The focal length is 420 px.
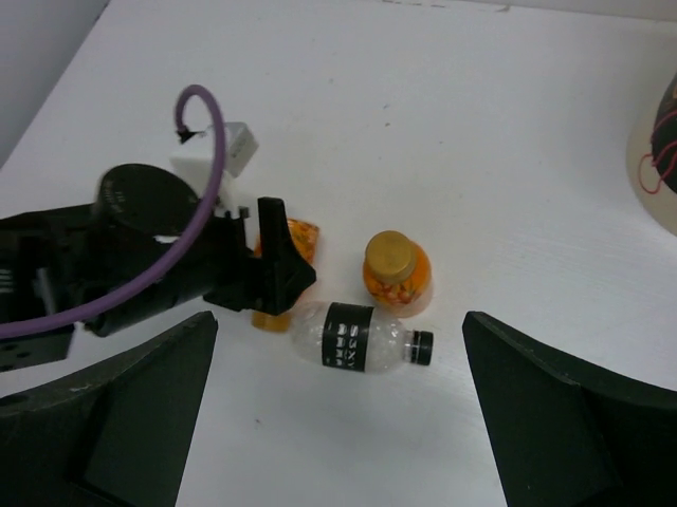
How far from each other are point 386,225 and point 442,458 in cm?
23.9

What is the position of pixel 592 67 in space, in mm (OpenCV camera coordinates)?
(283, -215, 466)

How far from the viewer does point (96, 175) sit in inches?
23.11

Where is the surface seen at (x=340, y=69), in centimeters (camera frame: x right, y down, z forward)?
(-0.5, -24.7, 54.7)

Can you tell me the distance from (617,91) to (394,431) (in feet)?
1.419

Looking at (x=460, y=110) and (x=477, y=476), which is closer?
(x=477, y=476)

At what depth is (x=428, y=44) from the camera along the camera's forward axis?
528mm

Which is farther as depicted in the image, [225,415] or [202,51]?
[202,51]

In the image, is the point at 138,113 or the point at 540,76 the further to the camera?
the point at 138,113

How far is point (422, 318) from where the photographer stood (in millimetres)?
420

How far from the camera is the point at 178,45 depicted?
63.6 centimetres

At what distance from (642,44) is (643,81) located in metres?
0.051

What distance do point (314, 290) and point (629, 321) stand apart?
0.305m

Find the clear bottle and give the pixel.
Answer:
[354,338]

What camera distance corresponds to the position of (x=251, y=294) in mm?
348

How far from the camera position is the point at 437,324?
0.415m

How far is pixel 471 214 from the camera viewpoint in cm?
44.3

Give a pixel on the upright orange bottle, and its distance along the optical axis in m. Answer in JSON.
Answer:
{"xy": [394, 277], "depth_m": 0.327}

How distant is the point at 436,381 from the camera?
39.8 centimetres
